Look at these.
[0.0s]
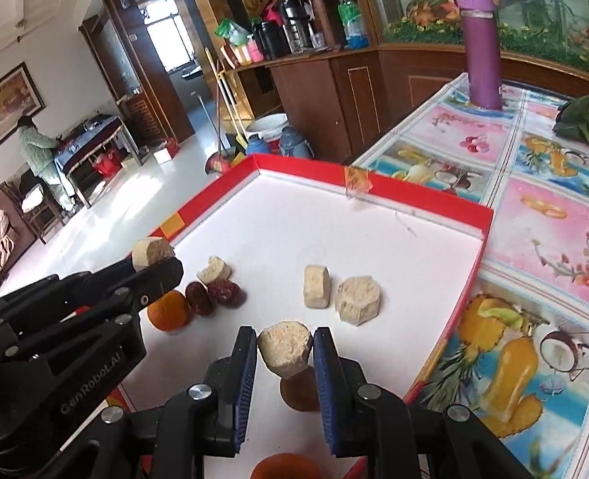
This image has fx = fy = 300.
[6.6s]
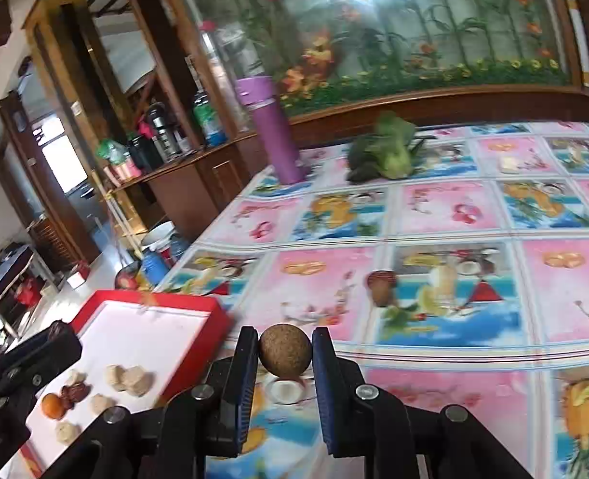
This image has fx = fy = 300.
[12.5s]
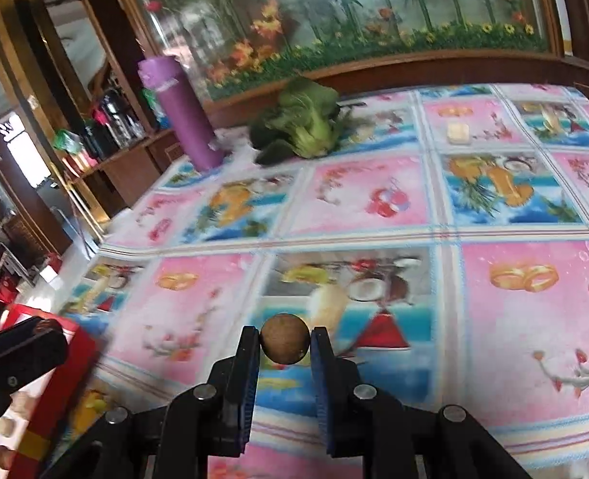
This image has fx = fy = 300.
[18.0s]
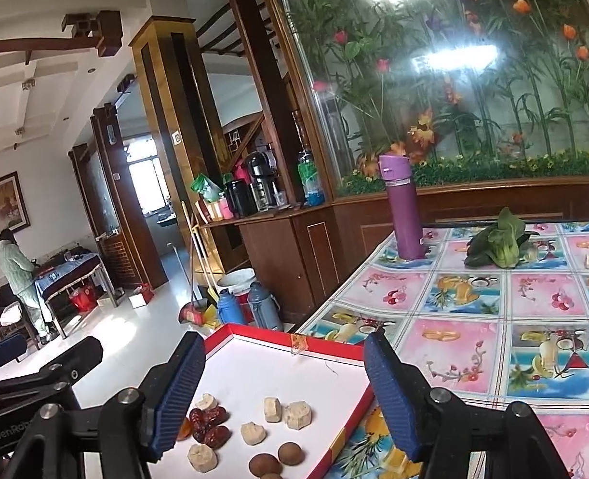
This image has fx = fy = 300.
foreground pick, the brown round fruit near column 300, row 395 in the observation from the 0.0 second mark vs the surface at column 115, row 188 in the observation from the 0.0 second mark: brown round fruit near column 300, row 395 in the observation from the 0.0 second mark
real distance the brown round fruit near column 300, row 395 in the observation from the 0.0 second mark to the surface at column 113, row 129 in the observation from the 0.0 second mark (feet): 12.1
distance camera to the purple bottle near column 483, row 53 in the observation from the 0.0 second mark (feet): 1.1
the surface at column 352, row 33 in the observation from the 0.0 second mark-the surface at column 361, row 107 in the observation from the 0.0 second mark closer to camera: surface at column 352, row 33 in the observation from the 0.0 second mark
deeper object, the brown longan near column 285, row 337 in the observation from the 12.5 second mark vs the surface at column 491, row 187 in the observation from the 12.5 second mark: surface at column 491, row 187 in the observation from the 12.5 second mark
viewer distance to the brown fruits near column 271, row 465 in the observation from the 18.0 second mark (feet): 0.6
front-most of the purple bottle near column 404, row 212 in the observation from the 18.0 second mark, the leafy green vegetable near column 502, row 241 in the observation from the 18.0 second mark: leafy green vegetable
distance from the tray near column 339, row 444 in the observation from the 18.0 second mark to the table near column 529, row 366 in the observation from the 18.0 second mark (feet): 0.8
